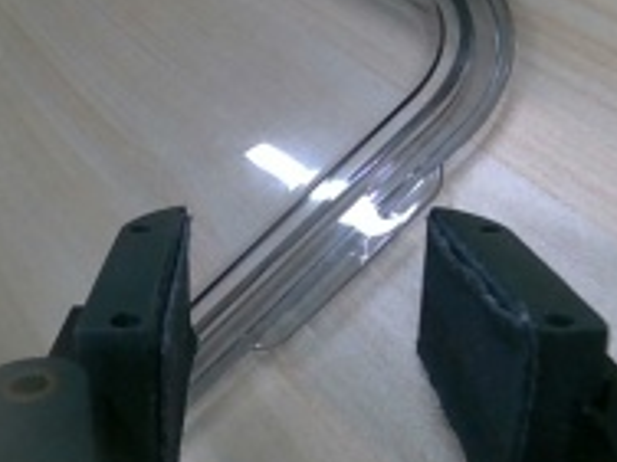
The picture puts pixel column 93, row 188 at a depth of 6 in.
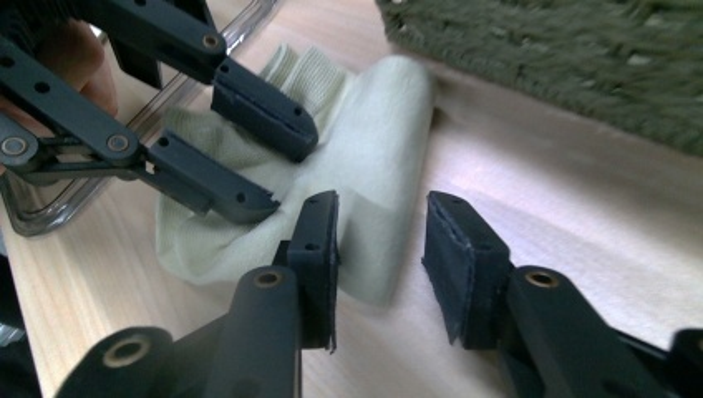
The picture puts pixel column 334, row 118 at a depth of 5 in.
